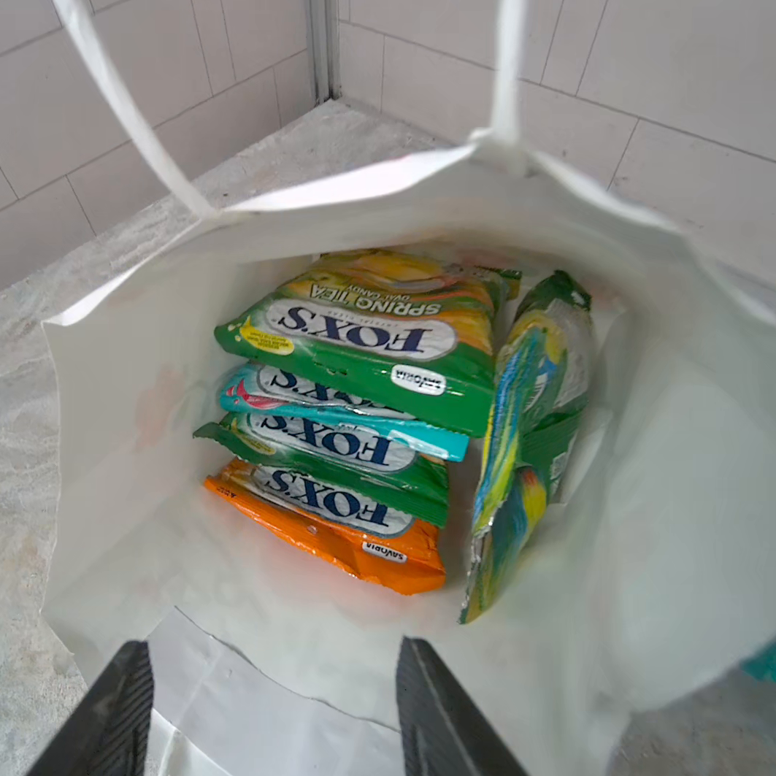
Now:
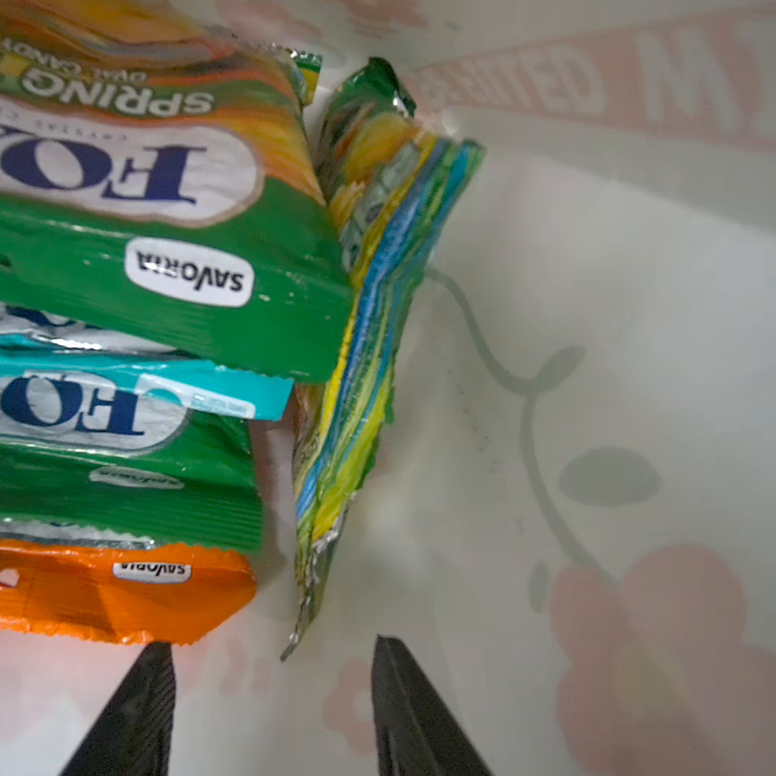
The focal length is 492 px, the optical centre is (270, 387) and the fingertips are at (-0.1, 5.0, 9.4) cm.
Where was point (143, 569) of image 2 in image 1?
[379, 550]
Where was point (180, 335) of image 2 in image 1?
[409, 407]
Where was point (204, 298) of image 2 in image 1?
[422, 390]
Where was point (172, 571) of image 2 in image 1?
[395, 556]
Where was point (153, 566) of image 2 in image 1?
[385, 550]
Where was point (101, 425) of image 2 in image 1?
[367, 458]
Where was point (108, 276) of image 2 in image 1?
[383, 379]
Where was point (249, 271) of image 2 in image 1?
[443, 380]
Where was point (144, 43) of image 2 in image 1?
[410, 280]
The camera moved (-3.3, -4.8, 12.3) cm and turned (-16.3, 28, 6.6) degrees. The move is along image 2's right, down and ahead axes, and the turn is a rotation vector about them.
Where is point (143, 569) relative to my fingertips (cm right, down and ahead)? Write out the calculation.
In image 1: (379, 550)
Lens distortion: small
Corrected for the turn = (379, 550) rotated by (16.3, -28, -6.6) degrees = (143, 404)
Parallax in y = 404 - 569 = -165 px
Pixels from centre = 404 - 387 = 17 px
Depth = (focal length * move down - pixels from centre * move ahead) / parallax = (492 * (-4.8) - 17 * 12.3) / (-165) = (-2361.6 - 209.1) / (-165) = -2570.7 / (-165) = 15.6 cm
Right of the camera: about -4.0 cm
Down from the camera: about 5.3 cm
From the fingertips = (right, down, depth) - fingertips = (-4.0, 5.3, 15.6) - (-0.1, 5.0, 9.4) = (-3.9, 0.3, 6.2) cm
Between the fingers? no
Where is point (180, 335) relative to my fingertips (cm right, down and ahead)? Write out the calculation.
In image 1: (409, 407)
Lens distortion: small
Corrected for the turn = (409, 407) rotated by (16.3, -28, -6.6) degrees = (156, 260)
Parallax in y = 260 - 335 = -75 px
Pixels from centre = 260 - 387 = -127 px
Depth = (focal length * move down - pixels from centre * move ahead) / parallax = (492 * (-4.8) - (-127) * 12.3) / (-75) = (-2361.6 - (-1562.1)) / (-75) = -799.5 / (-75) = 10.7 cm
Right of the camera = (x - centre x) * depth / focal length = (180 - 270) * 10.7 / 492 = -2.0 cm
Down from the camera = (y - centre y) * depth / focal length = (335 - 387) * 10.7 / 492 = -1.1 cm
From the fingertips = (right, down, depth) - fingertips = (-2.0, -1.1, 10.7) - (-0.1, 5.0, 9.4) = (-1.9, -6.1, 1.3) cm
Between the fingers? no
